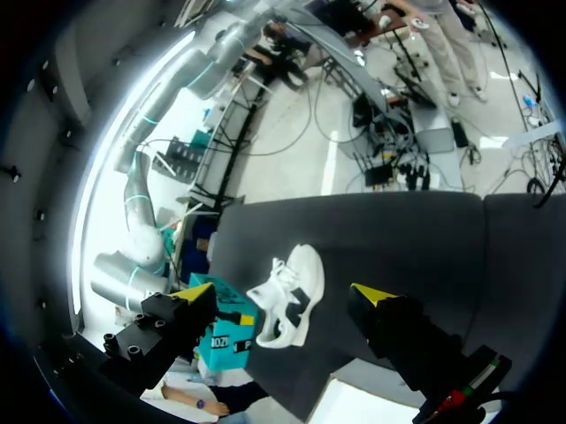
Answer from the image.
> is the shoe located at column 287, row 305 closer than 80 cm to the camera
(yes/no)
yes
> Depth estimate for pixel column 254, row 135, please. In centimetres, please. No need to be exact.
Its depth is about 321 cm.
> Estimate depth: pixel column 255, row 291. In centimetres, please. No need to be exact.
Roughly 40 cm from the viewpoint.
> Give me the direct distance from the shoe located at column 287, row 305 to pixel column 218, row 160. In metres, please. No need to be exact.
Roughly 3.38 m.
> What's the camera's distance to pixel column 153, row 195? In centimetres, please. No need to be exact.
Looks like 253 cm.
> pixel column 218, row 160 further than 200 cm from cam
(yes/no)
yes
